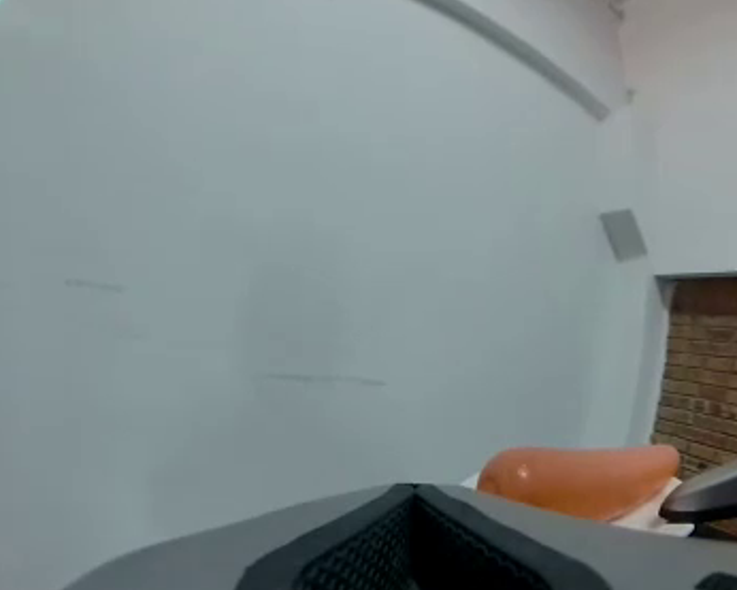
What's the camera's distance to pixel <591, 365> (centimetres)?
Roughly 104.4 centimetres from the viewpoint.
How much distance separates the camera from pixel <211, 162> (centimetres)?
Somewhere near 67.4 centimetres.
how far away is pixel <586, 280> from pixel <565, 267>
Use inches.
Roughly 5.4 inches.
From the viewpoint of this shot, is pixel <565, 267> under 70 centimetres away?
nope
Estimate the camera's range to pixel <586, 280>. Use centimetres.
It's about 104.5 centimetres away.
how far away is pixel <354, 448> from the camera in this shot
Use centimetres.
Close to 74.3 centimetres.
